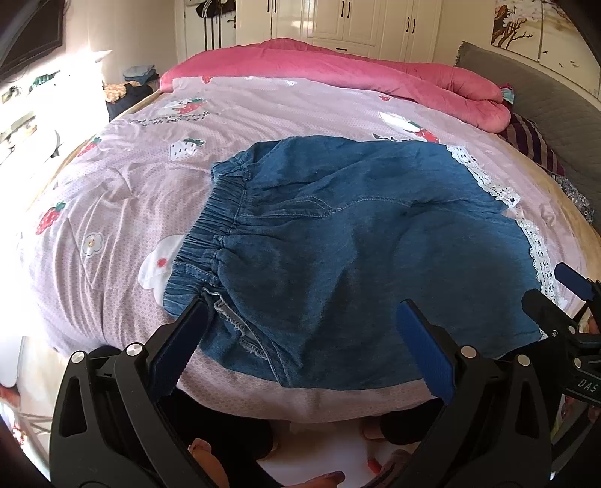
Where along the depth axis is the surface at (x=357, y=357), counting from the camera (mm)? Maybe 147 mm.
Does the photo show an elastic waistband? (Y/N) Y
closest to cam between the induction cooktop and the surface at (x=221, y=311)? This photo doesn't show any induction cooktop.
